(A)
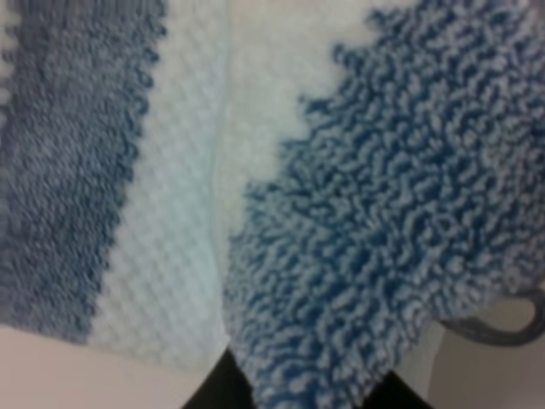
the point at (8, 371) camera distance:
22.9 centimeters
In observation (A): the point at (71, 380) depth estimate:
23.0 centimeters
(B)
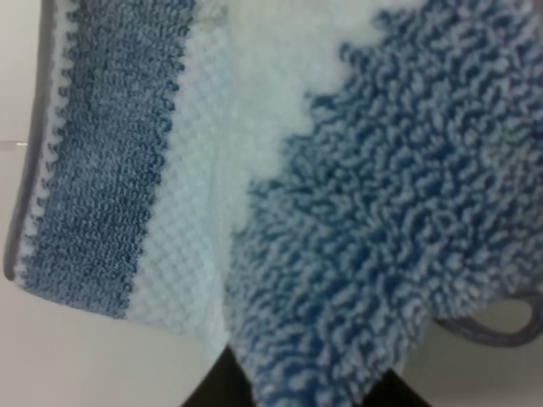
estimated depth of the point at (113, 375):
27.1 centimeters
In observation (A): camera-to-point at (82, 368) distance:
22.8 centimeters
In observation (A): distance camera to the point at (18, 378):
23.0 centimeters
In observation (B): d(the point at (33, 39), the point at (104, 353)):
15.6 centimeters
